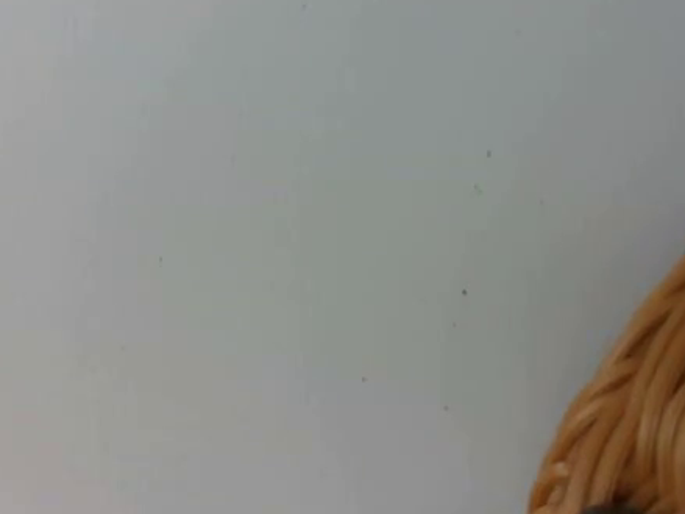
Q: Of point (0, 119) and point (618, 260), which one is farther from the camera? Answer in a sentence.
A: Comparing point (0, 119) and point (618, 260), the more distant object is point (618, 260).
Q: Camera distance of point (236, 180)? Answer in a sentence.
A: Seen from the camera, point (236, 180) lies at a depth of 8.0 in.
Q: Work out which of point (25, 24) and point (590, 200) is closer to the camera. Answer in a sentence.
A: Between point (25, 24) and point (590, 200), the one closer to the camera is point (25, 24).
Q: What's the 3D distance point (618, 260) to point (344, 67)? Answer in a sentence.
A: Point (344, 67) lies at a distance from point (618, 260) of about 3.5 in.
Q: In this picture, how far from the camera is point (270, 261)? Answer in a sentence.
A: Point (270, 261) has a depth from the camera of 8.1 in.
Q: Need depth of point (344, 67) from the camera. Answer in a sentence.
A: Looking through the camera, point (344, 67) is about 8.5 in away.
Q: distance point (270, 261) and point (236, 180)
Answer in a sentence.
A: Measured point to point, point (270, 261) and point (236, 180) are 0.7 in apart.
